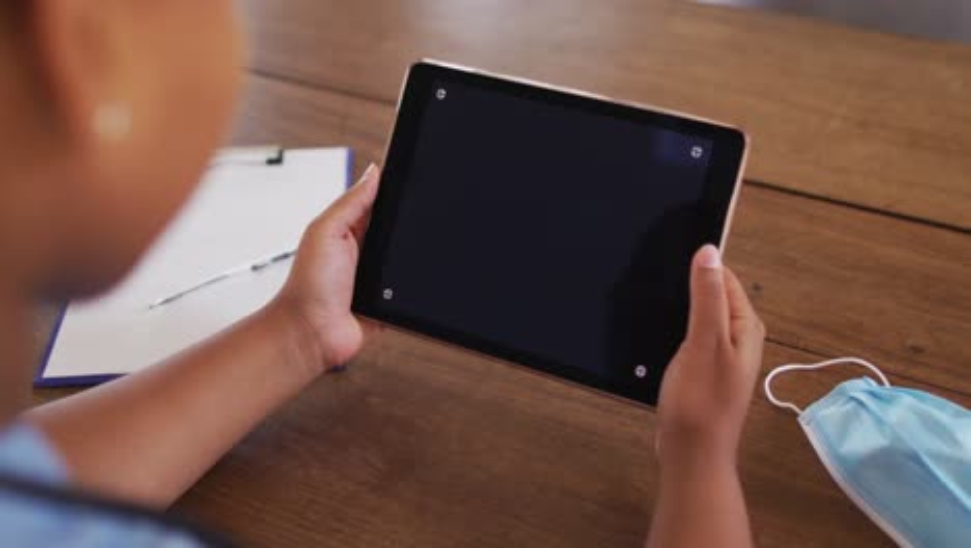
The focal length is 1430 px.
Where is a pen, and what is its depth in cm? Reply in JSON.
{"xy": [225, 277], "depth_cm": 109.8}
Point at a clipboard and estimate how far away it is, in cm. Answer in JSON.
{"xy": [216, 252], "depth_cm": 112.3}
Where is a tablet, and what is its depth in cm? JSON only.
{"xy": [544, 225], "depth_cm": 98.1}
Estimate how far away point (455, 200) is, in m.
1.00
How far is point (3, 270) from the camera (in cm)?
67.3
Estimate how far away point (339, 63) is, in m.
1.33
